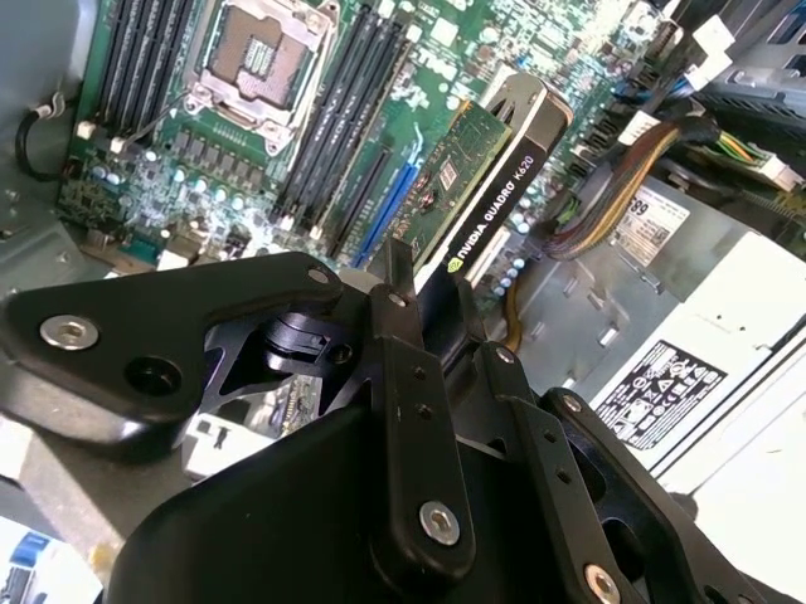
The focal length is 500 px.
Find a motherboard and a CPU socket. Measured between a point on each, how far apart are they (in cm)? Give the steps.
Motherboard: pixel (247, 126), depth ~ 32.4 cm
CPU socket: pixel (258, 50), depth ~ 30.5 cm
Gap in the image plane ~ 4.2 cm
Depth gap = 32.4 - 30.5 = 1.9 cm
Total distance = sqrt(gap in the image plane**2 + depth gap**2) = sqrt(4.2**2 + 1.9**2) = 4.6 cm
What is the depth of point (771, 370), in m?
0.27
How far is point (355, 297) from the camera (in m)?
0.12
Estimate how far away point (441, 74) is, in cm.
32.0
